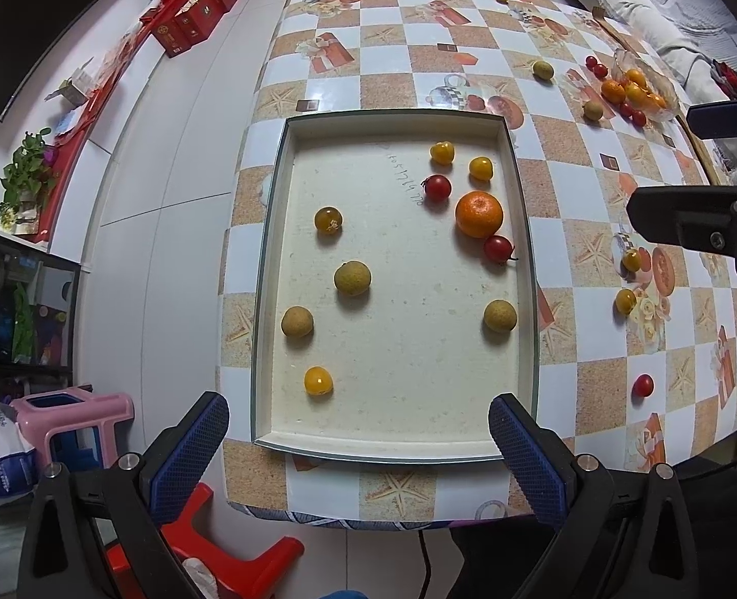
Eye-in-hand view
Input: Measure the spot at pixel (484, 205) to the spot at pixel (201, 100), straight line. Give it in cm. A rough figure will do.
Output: approx. 147cm
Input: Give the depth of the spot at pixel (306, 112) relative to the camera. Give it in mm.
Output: approx. 303mm
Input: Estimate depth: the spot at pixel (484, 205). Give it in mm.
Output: approx. 227mm
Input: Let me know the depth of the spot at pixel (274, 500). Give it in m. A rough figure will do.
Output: approx. 0.23m
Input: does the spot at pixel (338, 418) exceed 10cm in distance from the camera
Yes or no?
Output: yes
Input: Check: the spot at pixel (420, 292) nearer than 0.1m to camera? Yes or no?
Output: no
